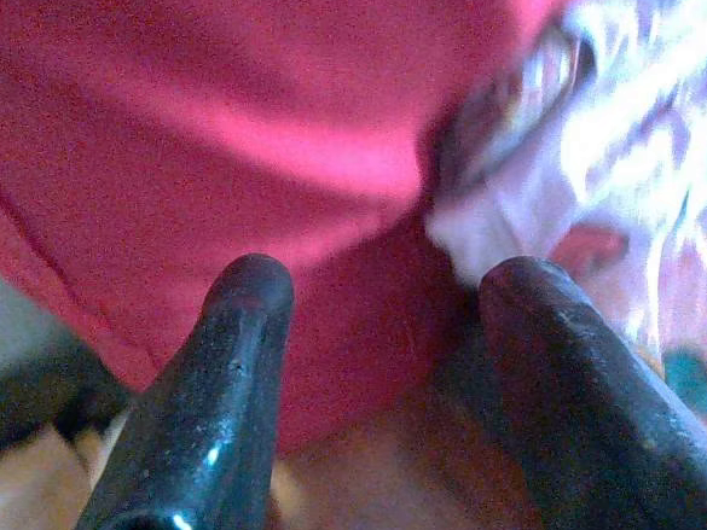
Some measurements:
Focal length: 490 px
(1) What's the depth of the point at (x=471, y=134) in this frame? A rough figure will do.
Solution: 31 cm
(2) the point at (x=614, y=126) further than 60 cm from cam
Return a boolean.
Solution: False
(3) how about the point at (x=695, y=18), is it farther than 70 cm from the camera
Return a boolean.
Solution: False
